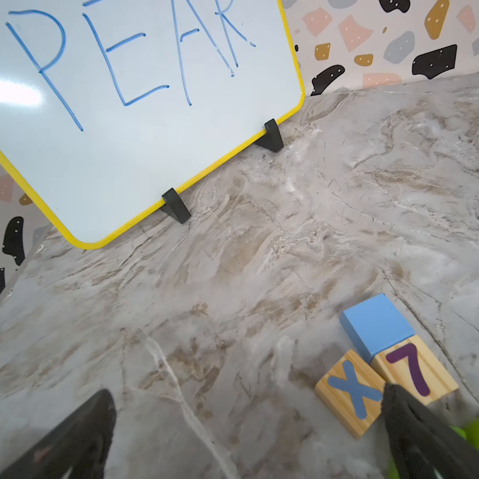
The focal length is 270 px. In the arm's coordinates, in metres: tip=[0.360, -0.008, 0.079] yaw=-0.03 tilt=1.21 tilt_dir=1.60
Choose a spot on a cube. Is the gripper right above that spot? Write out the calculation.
Cube: pixel (376, 326)
Where the gripper would land: (268, 440)
Gap right in the picture: about 0.069 m
Gap up in the picture: about 0.049 m
Picture right, in the arm's axes = (cos(yaw), sin(yaw)) = (cos(-0.03), sin(-0.03)) = (1.000, -0.030)
Picture up, in the arm's axes = (-sin(yaw), cos(yaw)) = (0.030, 1.000)
Move = gap right * picture right + gap up * picture up = 0.069 * (1.000, -0.030) + 0.049 * (0.030, 1.000) = (0.070, 0.047) m
New position = tip + move = (0.360, -0.008) + (0.070, 0.047) = (0.430, 0.039) m
Length of the move = sqrt(0.070^2 + 0.047^2) = 0.084 m
Lined up (within 0.02 m)? 0.084 >= 0.02, so no
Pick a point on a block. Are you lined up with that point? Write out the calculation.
Block: pixel (349, 390)
Where the gripper would land: (268, 440)
Gap right in the picture: about 0.045 m
Gap up in the picture: about 0.017 m
Picture right, in the arm's axes = (cos(yaw), sin(yaw)) = (cos(-0.03), sin(-0.03)) = (1.000, -0.030)
Picture up, in the arm's axes = (-sin(yaw), cos(yaw)) = (0.030, 1.000)
Move = gap right * picture right + gap up * picture up = 0.045 * (1.000, -0.030) + 0.017 * (0.030, 1.000) = (0.046, 0.016) m
New position = tip + move = (0.360, -0.008) + (0.046, 0.016) = (0.406, 0.008) m
Length of the move = sqrt(0.046^2 + 0.016^2) = 0.049 m
Lined up (within 0.02 m)? 0.049 >= 0.02, so no
